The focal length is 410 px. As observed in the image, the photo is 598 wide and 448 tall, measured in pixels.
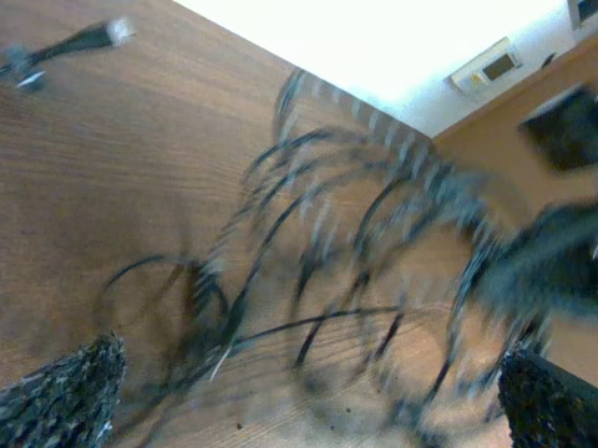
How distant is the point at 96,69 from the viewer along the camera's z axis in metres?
0.324

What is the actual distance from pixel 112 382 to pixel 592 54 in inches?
41.95

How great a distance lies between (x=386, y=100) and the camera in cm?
79.4

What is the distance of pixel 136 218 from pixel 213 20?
31.6 centimetres

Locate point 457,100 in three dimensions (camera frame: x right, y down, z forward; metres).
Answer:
(0.357, -0.279, 0.891)

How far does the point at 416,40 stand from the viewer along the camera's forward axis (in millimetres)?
655

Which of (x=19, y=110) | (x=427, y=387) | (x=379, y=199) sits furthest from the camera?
(x=379, y=199)

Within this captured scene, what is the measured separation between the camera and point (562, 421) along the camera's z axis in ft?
0.241

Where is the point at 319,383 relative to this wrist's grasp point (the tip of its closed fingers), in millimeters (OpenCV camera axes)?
(14, 102, 246)

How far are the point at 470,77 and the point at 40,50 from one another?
0.758m

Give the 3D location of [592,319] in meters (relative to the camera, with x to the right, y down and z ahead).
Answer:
(0.147, 0.048, 0.194)

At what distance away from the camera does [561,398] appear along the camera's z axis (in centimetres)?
7.4

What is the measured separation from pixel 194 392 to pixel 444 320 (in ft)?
1.405

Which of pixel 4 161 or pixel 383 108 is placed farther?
pixel 383 108

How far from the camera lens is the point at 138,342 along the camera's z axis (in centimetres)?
24.9

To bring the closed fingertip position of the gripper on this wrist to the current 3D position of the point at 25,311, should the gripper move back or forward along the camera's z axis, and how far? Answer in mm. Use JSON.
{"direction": "forward", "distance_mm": 119}

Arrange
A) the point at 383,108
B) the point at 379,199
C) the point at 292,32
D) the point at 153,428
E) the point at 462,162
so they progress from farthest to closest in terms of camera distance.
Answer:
the point at 462,162
the point at 383,108
the point at 379,199
the point at 292,32
the point at 153,428

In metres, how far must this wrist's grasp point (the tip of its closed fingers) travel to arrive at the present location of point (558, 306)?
0.166

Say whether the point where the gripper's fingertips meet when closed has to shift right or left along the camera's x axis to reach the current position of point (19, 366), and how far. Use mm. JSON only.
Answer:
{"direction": "left", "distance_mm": 139}

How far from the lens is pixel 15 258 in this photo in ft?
0.729

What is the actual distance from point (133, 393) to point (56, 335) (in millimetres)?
53

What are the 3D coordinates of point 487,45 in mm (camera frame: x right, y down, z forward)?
(351, -333, 732)

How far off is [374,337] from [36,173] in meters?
0.337

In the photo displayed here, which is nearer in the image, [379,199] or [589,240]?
[589,240]

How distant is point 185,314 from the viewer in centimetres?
28.0

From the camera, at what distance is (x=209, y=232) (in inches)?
13.03

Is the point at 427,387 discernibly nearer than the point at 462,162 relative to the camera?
Yes
